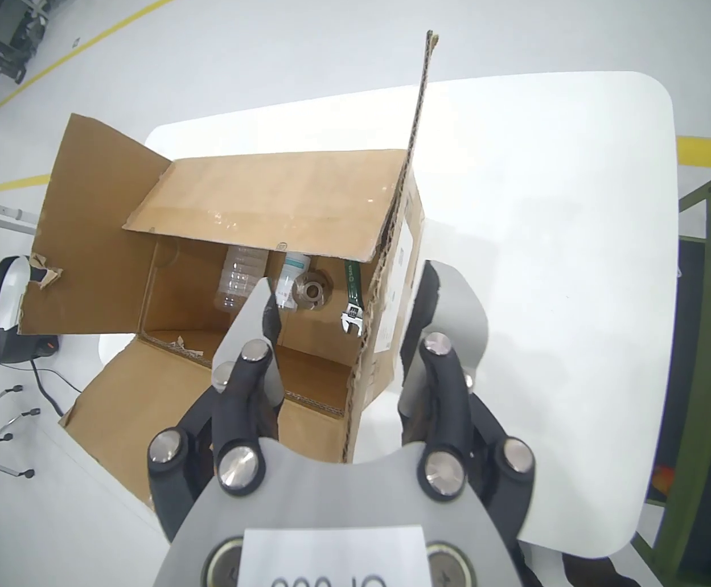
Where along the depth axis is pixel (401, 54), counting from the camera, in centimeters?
109.7

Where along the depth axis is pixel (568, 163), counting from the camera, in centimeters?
32.8

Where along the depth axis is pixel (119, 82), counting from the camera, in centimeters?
183.7

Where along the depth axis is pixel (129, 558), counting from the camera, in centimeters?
131.4

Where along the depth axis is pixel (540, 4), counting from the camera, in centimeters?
92.1

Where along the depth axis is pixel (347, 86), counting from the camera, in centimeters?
117.1

